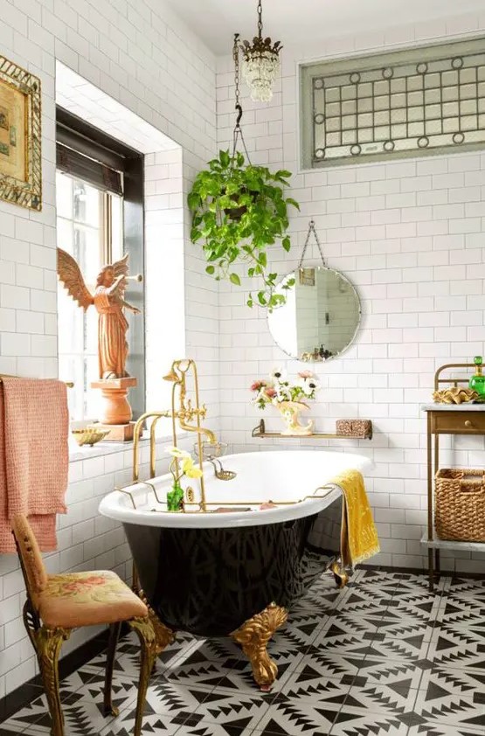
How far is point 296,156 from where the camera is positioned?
5.00 m

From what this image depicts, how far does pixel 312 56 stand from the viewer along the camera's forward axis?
4.97m

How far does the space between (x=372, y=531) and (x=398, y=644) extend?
2.07 feet

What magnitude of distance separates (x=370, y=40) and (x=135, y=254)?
2.13 m

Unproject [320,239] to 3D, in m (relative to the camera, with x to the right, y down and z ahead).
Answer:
(0.53, -0.88, 4.97)

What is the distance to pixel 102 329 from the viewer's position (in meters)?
4.06

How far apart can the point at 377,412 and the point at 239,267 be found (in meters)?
1.40

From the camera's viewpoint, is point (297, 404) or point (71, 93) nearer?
point (71, 93)

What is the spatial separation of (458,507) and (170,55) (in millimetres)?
3231

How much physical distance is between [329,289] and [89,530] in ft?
7.73

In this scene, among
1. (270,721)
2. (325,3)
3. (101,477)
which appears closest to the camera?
(270,721)

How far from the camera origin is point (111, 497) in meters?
3.17

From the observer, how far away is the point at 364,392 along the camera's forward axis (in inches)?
191

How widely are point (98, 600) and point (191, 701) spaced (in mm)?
758

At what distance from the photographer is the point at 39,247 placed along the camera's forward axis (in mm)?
3143

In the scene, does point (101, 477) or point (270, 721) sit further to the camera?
point (101, 477)

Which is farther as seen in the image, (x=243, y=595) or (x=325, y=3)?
(x=325, y=3)

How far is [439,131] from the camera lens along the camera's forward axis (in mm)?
4762

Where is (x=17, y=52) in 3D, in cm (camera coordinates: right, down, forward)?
(-93, -130, 299)

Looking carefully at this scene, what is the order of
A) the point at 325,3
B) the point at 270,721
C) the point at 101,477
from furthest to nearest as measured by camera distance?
the point at 325,3
the point at 101,477
the point at 270,721

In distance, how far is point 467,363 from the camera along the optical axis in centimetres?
463

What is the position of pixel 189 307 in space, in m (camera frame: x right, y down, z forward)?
(-0.34, -0.39, 4.68)

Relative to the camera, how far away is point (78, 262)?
171 inches
